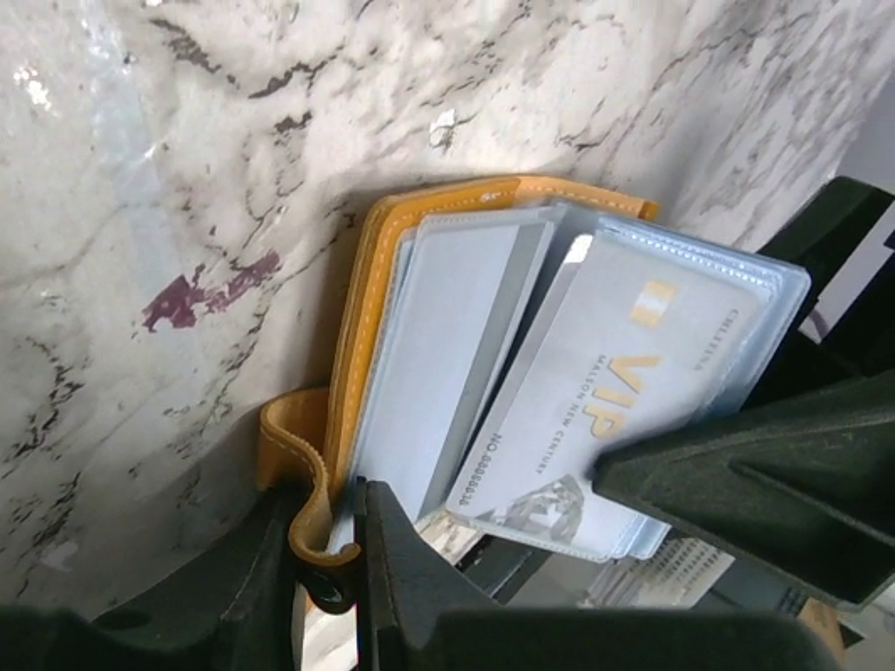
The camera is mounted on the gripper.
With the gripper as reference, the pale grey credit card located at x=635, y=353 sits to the right.
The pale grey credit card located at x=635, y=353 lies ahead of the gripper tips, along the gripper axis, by 40 mm.
